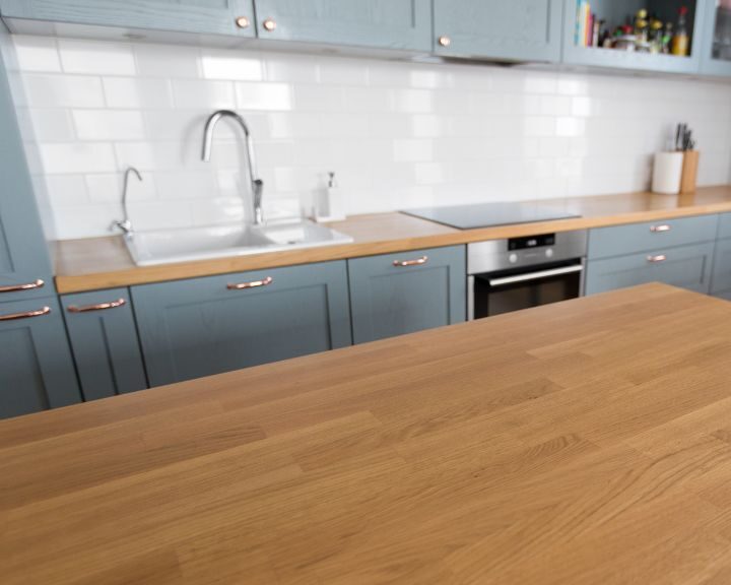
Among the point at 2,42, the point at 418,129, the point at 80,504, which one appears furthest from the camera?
the point at 418,129

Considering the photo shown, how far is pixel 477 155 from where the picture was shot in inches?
105

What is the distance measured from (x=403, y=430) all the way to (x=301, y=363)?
0.27 m

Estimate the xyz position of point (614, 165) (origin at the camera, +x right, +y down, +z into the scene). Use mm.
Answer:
(1464, -749, 3109)

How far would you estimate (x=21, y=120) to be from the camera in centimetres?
158

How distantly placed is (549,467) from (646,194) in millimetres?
3009

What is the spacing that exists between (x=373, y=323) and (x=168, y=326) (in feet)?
2.35

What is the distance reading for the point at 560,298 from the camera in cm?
234

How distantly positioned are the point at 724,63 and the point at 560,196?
114cm

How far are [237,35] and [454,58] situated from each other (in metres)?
1.01

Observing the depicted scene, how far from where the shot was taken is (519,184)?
282 centimetres

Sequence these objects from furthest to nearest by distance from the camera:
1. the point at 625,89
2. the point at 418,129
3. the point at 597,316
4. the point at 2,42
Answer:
the point at 625,89, the point at 418,129, the point at 2,42, the point at 597,316

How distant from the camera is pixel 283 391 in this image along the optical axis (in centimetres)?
81

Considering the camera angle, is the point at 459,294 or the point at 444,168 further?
the point at 444,168

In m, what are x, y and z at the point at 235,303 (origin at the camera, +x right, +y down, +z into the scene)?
(-0.42, 0.03, 1.71)

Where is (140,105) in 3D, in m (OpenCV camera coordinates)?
(-0.84, -0.70, 1.99)

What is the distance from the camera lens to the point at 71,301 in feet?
4.99

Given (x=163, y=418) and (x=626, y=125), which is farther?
(x=626, y=125)

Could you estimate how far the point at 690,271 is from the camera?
270 cm

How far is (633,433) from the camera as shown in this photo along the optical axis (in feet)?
2.20

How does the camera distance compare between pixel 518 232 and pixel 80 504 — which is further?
pixel 518 232

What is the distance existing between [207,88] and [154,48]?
0.22m

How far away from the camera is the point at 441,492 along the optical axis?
1.88ft
